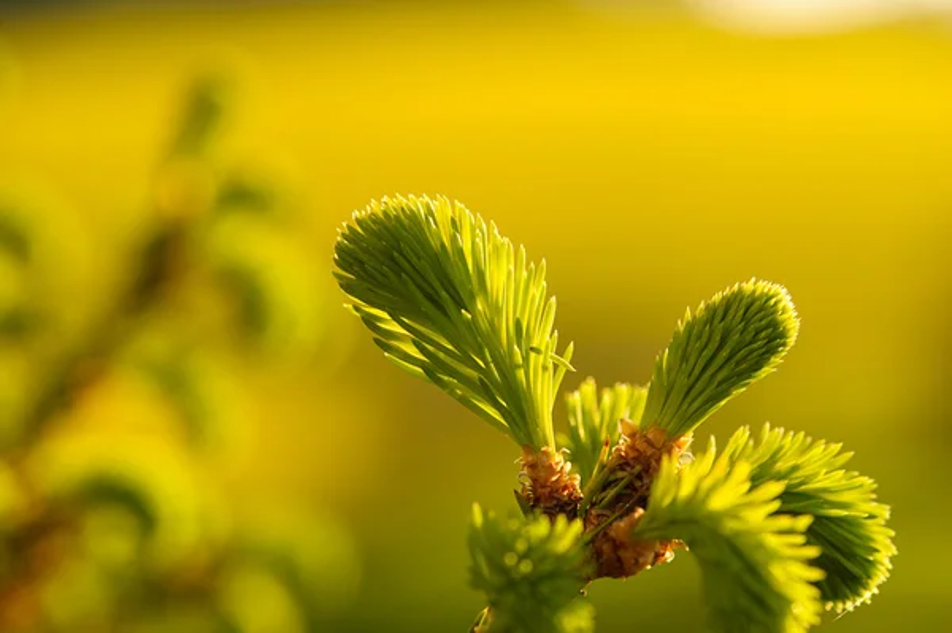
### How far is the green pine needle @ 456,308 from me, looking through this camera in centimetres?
15.2

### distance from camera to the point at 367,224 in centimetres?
15.0

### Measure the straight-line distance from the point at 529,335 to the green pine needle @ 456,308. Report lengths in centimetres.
0.8

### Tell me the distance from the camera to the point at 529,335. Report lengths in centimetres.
15.3

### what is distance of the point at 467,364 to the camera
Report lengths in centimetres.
15.4

